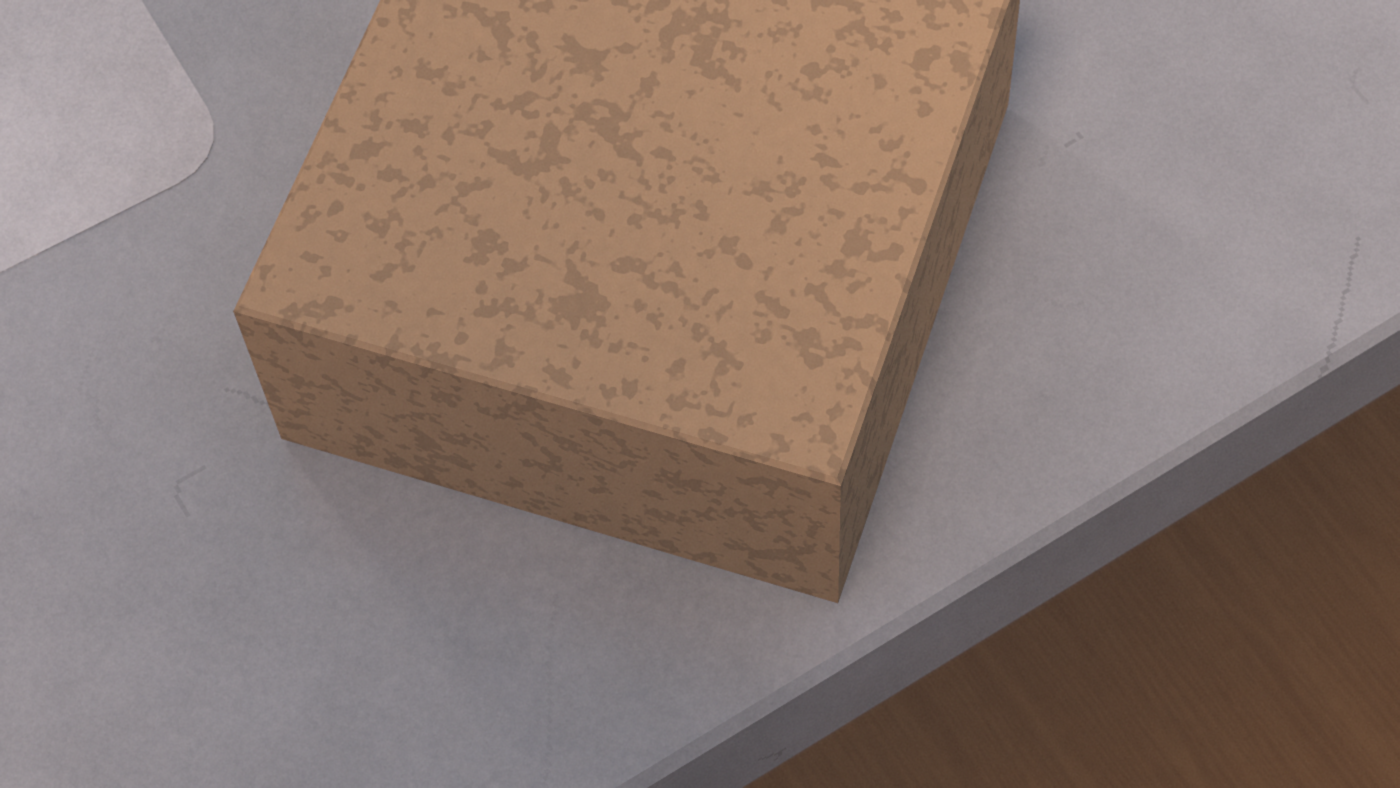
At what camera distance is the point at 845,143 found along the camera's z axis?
42.6 cm

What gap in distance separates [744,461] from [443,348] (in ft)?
0.159

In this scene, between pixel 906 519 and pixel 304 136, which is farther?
pixel 304 136

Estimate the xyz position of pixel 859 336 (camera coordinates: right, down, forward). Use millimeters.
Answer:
(24, -9, 411)

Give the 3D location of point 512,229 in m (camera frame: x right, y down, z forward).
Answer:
(-0.029, -0.025, 0.421)

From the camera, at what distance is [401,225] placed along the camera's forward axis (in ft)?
1.386

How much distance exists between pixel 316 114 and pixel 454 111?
6.1cm

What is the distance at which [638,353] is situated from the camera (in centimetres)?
41.1

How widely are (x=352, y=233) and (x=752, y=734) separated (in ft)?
0.329

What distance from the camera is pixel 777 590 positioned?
441mm

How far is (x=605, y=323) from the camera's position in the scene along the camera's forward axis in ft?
1.356

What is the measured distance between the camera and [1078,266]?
46.6 cm

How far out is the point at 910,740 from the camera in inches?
41.99

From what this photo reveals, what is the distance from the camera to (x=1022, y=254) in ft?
1.534

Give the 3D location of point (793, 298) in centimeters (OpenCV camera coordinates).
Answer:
(1.4, -1.4, 41.4)

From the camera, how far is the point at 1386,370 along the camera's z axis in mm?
474

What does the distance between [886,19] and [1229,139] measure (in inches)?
2.95

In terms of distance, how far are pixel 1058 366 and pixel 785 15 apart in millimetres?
74

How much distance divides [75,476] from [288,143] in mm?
71

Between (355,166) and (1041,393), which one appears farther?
(1041,393)
